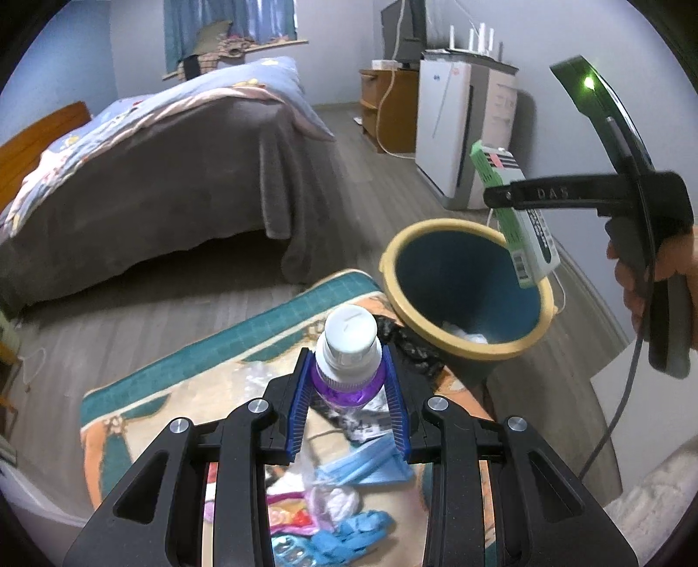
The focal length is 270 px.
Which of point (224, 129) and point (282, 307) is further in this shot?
point (224, 129)

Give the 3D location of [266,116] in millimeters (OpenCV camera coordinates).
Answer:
(-169, -353, 452)

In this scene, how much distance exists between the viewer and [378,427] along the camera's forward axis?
0.23 meters

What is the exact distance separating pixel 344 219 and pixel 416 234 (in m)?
0.54

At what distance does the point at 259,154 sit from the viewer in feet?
1.62

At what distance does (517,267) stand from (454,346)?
113mm

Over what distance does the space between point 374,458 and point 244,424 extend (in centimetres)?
17.5

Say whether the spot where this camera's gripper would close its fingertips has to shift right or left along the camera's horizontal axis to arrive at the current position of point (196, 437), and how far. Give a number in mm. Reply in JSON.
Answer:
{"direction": "left", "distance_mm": 47}

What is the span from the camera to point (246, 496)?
0.143ft

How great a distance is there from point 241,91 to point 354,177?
76.4 centimetres

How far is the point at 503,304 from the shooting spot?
42.9 centimetres

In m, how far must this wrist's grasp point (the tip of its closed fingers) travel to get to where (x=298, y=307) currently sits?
0.22

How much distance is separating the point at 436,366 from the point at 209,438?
0.25m

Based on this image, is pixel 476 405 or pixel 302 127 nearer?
pixel 476 405

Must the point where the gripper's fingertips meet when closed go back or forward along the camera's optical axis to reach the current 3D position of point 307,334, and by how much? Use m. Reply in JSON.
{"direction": "forward", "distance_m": 0.186}

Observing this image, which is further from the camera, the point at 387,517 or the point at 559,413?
the point at 559,413

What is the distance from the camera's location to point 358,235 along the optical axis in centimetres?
84.5

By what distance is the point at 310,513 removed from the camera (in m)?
0.17

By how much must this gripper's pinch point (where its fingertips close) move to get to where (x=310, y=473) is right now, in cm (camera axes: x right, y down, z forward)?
(-3.4, 13.3, 6.9)

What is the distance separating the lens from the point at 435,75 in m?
0.72

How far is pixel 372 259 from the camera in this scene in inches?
30.08

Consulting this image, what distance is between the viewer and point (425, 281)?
0.48 metres

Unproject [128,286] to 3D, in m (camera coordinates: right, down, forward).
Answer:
(-0.795, -0.005, 0.725)

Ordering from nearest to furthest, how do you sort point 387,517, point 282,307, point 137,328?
1. point 387,517
2. point 282,307
3. point 137,328

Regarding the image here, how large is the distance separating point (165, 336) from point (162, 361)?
394mm

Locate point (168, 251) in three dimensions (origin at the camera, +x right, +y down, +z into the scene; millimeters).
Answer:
(-505, -101, 625)

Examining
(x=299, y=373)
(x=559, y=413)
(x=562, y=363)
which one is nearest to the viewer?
(x=299, y=373)
